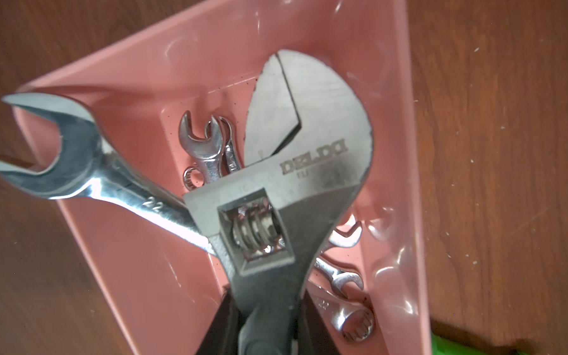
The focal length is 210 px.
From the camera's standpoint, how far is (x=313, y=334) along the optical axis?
6.7 centimetres

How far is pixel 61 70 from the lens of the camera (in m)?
0.09

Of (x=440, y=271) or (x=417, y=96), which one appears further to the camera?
(x=440, y=271)

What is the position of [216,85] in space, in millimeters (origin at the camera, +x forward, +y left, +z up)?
(148, 48, 61)

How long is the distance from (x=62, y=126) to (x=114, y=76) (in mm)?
31

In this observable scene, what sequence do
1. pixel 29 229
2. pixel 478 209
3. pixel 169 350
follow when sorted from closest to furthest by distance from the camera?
pixel 169 350 < pixel 478 209 < pixel 29 229

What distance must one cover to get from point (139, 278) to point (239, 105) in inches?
4.93

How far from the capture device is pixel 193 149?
0.15 m

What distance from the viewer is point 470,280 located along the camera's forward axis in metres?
0.17

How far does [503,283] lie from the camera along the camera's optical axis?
173mm

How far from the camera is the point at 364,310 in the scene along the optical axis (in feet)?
0.60

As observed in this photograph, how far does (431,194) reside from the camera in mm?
162

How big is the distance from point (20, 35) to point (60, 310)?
277 mm

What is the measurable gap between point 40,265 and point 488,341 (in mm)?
448

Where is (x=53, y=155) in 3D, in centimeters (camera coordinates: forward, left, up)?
(9.4, 11.0, 1.0)

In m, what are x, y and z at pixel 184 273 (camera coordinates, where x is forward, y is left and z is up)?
(0.164, 0.080, -0.071)

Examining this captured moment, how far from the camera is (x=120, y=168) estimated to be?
0.09m

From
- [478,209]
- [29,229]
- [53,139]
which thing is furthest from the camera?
[29,229]

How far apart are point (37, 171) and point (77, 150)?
2.3cm

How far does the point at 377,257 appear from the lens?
0.15 metres

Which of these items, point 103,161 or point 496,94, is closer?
point 103,161

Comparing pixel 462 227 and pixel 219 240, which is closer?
pixel 219 240

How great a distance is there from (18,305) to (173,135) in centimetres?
31.6
